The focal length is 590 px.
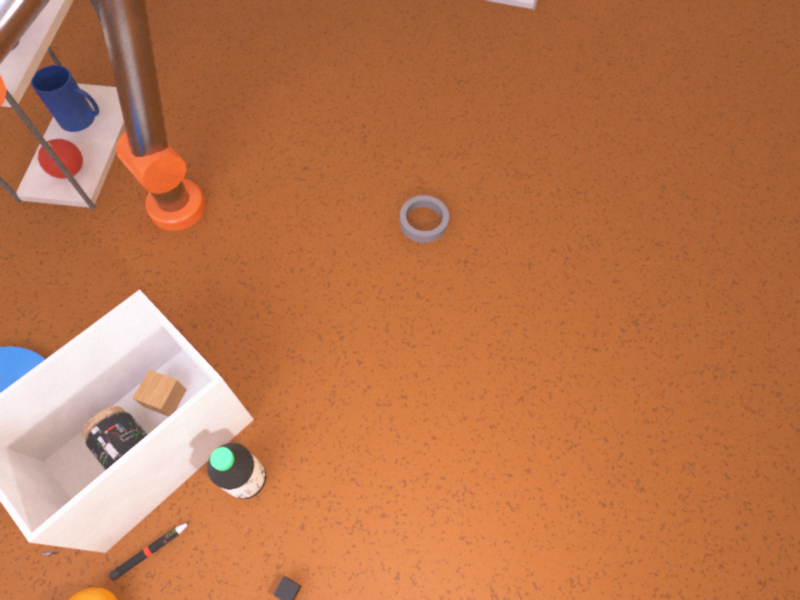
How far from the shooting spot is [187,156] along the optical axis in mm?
1282

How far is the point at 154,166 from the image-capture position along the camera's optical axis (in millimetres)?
1035

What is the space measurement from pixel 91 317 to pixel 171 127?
47.5 centimetres

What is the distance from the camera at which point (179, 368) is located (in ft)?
3.49

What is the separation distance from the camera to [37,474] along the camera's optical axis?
91.5 cm

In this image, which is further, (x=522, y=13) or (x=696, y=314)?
(x=522, y=13)

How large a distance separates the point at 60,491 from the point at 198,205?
0.57 meters

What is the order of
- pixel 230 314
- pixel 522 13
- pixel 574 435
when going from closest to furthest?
pixel 574 435 < pixel 230 314 < pixel 522 13

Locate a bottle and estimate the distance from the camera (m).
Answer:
(236,471), 0.855 m

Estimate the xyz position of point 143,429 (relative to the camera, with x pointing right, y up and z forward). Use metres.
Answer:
(-0.442, -0.223, 1.012)

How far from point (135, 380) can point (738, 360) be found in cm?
109.8

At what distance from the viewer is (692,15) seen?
4.982ft

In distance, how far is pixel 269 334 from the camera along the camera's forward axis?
109.9cm

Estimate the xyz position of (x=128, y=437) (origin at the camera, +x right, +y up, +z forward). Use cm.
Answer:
(-43.1, -21.8, 93.2)

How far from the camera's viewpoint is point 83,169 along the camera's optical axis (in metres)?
1.24

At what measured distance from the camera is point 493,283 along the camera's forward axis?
1.16 meters

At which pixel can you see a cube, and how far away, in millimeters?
(159,393), 986 millimeters

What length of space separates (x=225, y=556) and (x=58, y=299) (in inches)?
23.12

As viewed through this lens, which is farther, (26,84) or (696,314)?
(696,314)
